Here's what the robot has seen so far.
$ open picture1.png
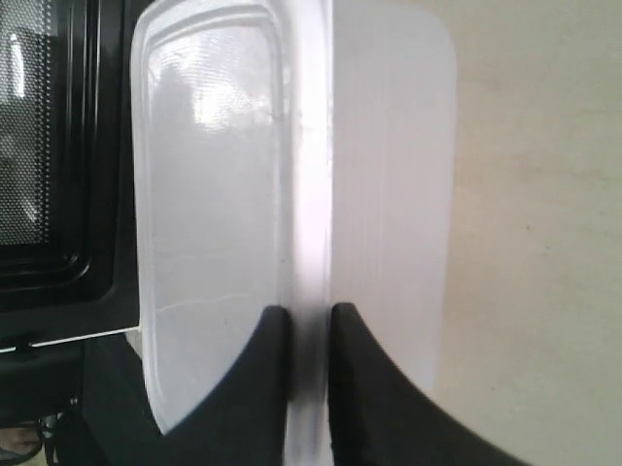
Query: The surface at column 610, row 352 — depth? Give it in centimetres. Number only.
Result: 13.2
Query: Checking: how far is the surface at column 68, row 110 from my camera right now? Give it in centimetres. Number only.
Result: 33.8
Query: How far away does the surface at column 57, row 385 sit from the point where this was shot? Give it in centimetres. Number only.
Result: 49.1
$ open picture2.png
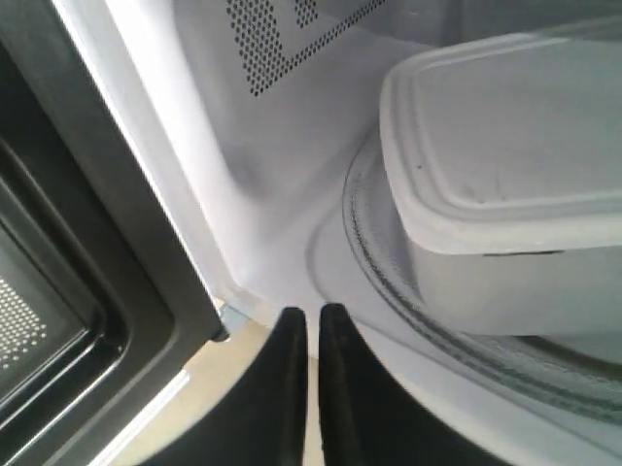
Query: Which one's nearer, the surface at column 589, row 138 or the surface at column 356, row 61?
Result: surface at column 589, row 138
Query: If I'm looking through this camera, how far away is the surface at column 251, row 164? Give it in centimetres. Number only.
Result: 25.5
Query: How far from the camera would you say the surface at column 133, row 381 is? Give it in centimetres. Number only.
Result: 24.3
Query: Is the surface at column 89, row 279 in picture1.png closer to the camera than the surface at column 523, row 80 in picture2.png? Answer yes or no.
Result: No.
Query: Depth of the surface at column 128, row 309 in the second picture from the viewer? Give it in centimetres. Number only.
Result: 23.2
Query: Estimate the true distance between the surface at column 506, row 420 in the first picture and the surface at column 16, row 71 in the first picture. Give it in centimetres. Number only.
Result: 34.5
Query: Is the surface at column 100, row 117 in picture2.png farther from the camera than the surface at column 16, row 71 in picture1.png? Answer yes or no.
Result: No.
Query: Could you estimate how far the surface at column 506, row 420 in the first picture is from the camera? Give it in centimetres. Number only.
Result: 15.7
